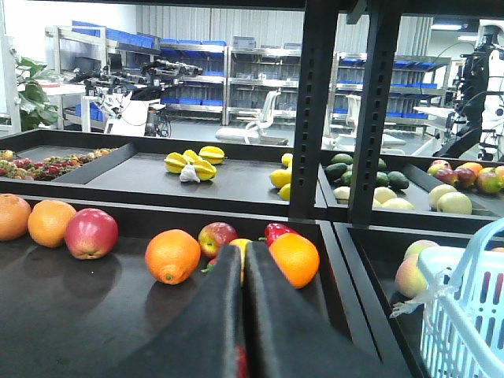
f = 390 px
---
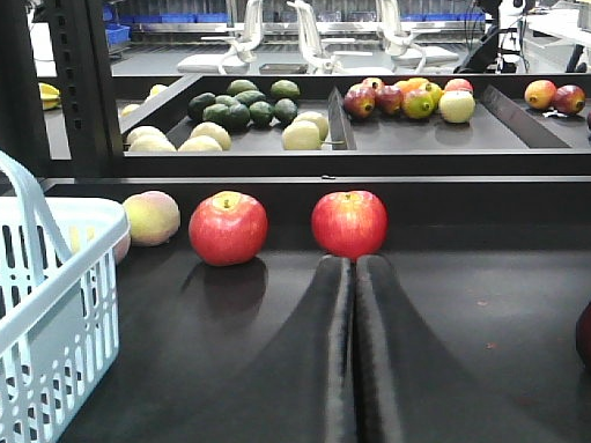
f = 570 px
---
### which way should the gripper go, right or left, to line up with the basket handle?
left

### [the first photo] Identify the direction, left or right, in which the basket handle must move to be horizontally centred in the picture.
left

